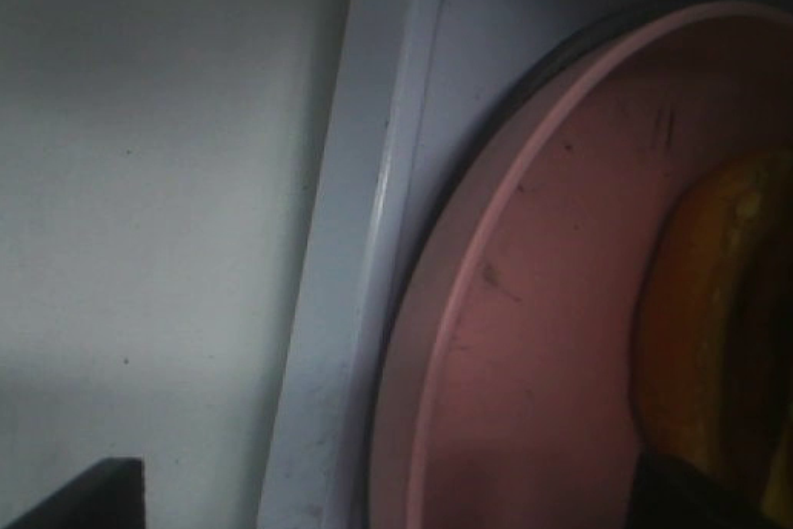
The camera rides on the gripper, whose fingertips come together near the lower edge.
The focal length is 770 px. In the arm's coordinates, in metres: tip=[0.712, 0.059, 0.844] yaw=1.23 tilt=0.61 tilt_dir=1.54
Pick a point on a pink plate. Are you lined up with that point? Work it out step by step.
Pink plate: pixel (504, 434)
Going straight down, the gripper lands at: (175, 376)
Offset right in the image ≈ 0.063 m
Offset up in the image ≈ -0.010 m
Image right, in the arm's axes = (cos(yaw), sin(yaw)) = (cos(1.23), sin(1.23)) = (0.334, 0.942)
Image up, in the arm's axes = (-sin(yaw), cos(yaw)) = (-0.942, 0.334)
Move = offset right × image right + offset up × image up = 0.063 × (0.334, 0.942) + (-0.010) × (-0.942, 0.334) = (0.030, 0.056) m
New position = tip + move = (0.712, 0.059) + (0.030, 0.056) = (0.742, 0.115) m
Length of the move = √(0.030² + 0.056²) = 0.064 m
Lined up (within 0.02 m)? 0.064 ≥ 0.02, so no
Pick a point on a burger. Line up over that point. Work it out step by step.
Burger: pixel (753, 385)
Going straight down, the gripper lands at: (175, 376)
Offset right in the image ≈ 0.112 m
Offset up in the image ≈ 0.002 m
Image right, in the arm's axes = (cos(yaw), sin(yaw)) = (cos(1.23), sin(1.23)) = (0.334, 0.942)
Image up, in the arm's axes = (-sin(yaw), cos(yaw)) = (-0.942, 0.334)
Move = offset right × image right + offset up × image up = 0.112 × (0.334, 0.942) + 0.002 × (-0.942, 0.334) = (0.036, 0.106) m
New position = tip + move = (0.712, 0.059) + (0.036, 0.106) = (0.748, 0.165) m
Length of the move = √(0.036² + 0.106²) = 0.112 m
Lined up before the move (within 0.02 m)? 0.112 ≥ 0.02, so no
